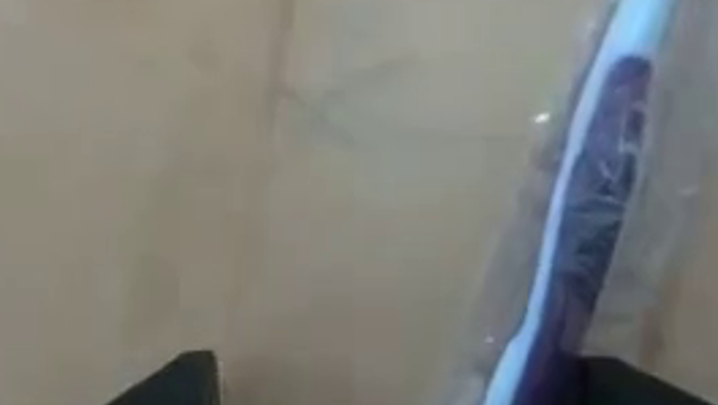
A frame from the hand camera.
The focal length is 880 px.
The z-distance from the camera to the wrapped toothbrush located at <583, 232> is 10.3 cm.
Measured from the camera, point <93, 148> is 10.5 cm away.
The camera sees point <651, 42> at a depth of 10.5 cm.
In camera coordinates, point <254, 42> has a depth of 10.6 cm.
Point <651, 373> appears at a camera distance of 10.1 cm.
